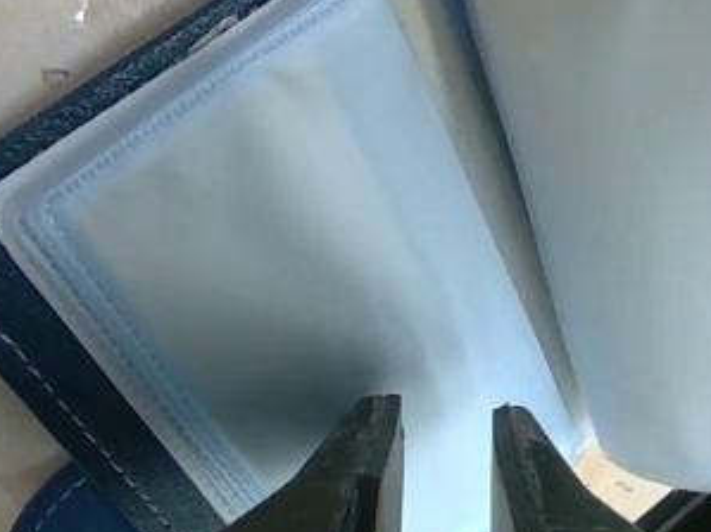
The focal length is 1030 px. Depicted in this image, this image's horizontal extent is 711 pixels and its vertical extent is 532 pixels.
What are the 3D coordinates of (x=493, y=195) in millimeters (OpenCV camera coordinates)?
(21, -10, 150)

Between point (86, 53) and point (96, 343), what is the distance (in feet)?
0.11

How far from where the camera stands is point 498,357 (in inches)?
6.29

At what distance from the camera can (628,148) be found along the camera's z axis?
5.29 inches

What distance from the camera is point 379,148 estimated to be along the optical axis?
5.43 inches

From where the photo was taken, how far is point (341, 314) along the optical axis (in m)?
0.14

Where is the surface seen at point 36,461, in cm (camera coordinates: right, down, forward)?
(-4.0, 2.5, 13.4)

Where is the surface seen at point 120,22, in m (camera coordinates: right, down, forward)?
(-0.027, -0.028, 0.122)

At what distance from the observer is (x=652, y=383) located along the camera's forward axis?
15.3 centimetres

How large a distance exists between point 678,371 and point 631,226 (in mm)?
25

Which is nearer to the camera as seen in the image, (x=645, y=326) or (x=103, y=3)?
(x=103, y=3)

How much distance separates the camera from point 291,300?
0.454 feet

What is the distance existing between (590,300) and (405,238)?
3.1 cm

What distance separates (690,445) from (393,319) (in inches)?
2.03

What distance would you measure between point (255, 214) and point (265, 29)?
0.02 meters

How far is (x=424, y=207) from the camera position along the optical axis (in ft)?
0.47

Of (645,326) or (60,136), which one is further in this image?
(645,326)

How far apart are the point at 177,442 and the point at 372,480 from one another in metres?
0.03

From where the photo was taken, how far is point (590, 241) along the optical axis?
14.6 cm

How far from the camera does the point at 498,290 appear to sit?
15.6cm
